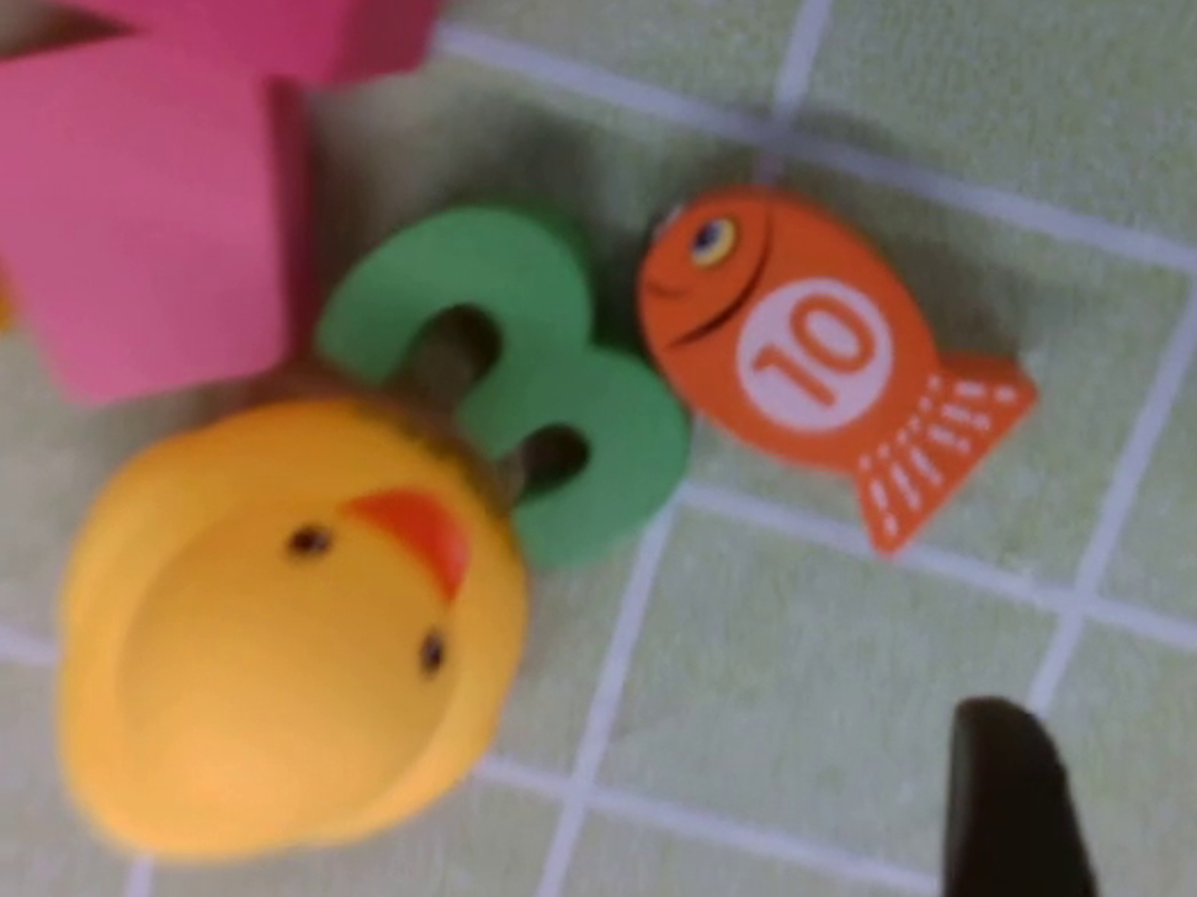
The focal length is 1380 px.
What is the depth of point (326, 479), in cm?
13.6
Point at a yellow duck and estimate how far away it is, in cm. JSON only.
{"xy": [298, 596], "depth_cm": 13.2}
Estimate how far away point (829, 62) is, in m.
0.145
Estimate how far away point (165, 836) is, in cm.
13.8
